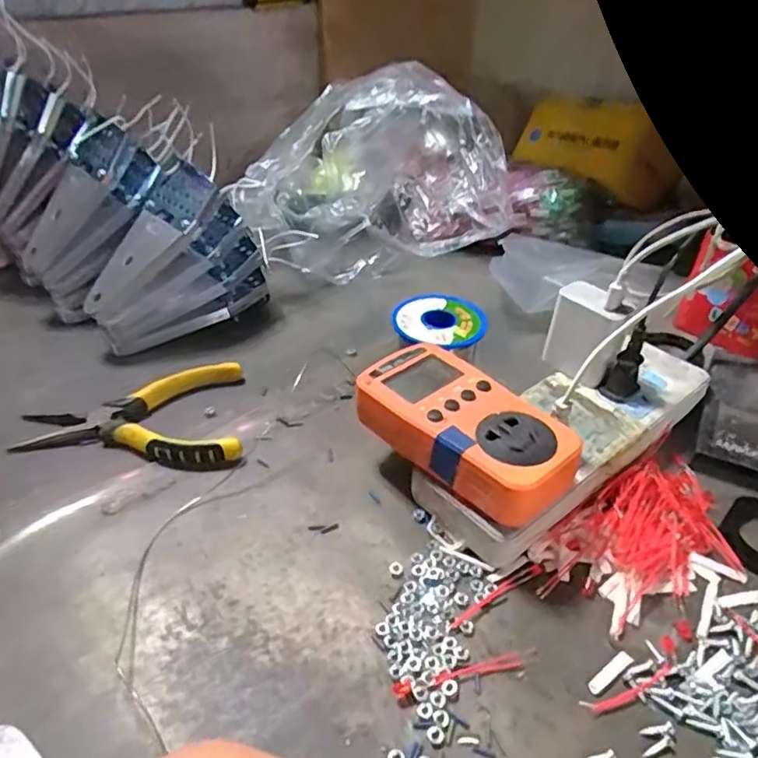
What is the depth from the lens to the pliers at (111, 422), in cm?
40.9
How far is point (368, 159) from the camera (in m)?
0.527
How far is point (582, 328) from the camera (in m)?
0.394
